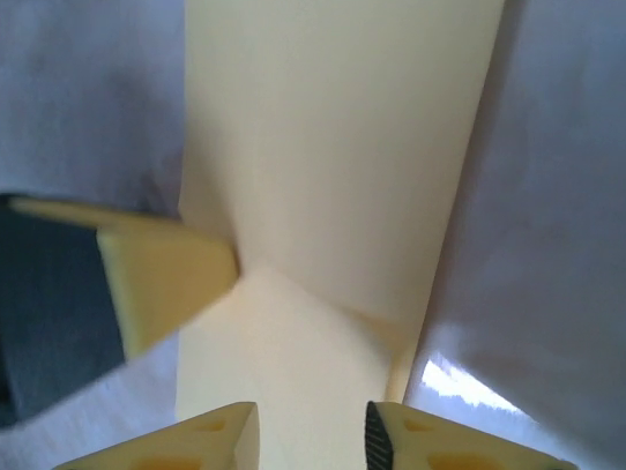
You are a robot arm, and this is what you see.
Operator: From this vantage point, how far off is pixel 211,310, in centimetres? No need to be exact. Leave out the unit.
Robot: 16
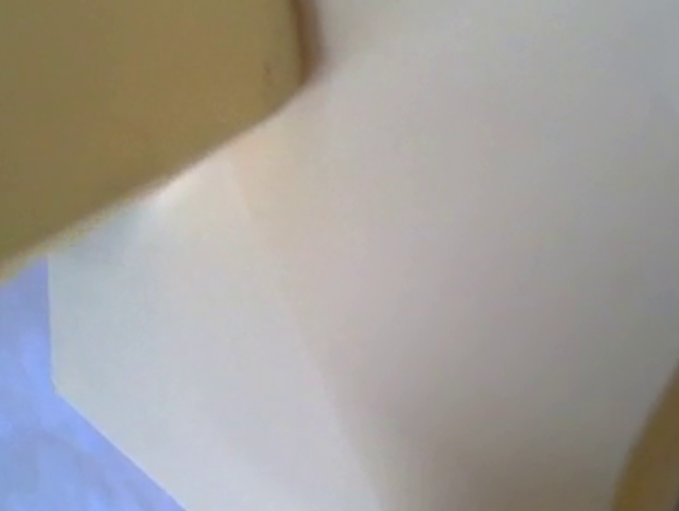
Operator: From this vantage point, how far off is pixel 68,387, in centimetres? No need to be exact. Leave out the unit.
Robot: 14
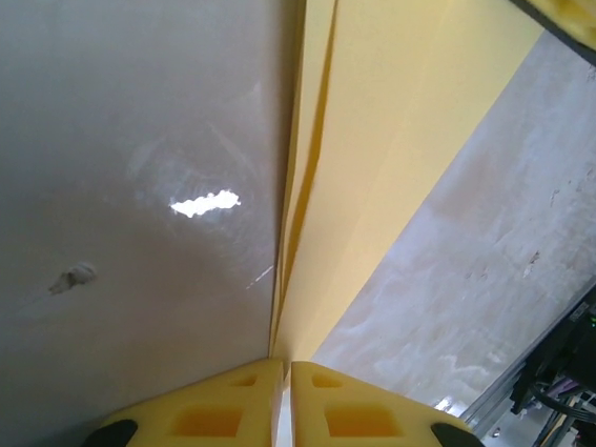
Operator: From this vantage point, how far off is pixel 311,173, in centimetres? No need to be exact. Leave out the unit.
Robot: 7
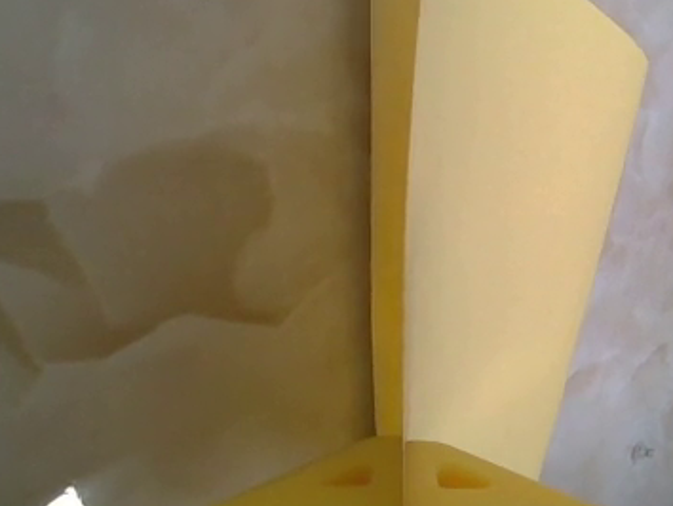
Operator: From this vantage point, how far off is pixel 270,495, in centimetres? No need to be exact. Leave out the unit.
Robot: 8
